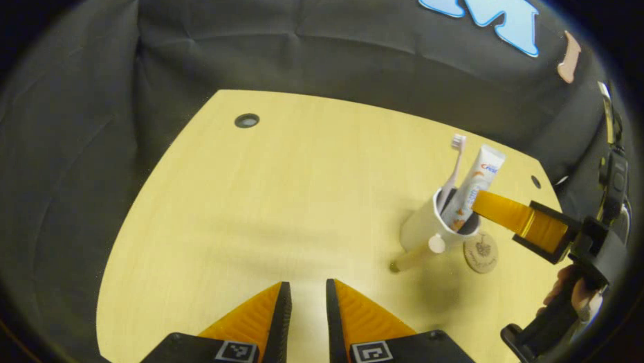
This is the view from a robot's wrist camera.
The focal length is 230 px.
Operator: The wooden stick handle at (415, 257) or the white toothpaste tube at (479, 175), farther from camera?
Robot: Seen from the camera, of the wooden stick handle at (415, 257) and the white toothpaste tube at (479, 175) the further one is the wooden stick handle.
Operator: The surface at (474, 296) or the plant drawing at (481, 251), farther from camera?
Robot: Seen from the camera, of the surface at (474, 296) and the plant drawing at (481, 251) the further one is the plant drawing at (481, 251).
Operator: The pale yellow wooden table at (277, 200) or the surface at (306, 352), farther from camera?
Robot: Seen from the camera, of the pale yellow wooden table at (277, 200) and the surface at (306, 352) the further one is the pale yellow wooden table at (277, 200).
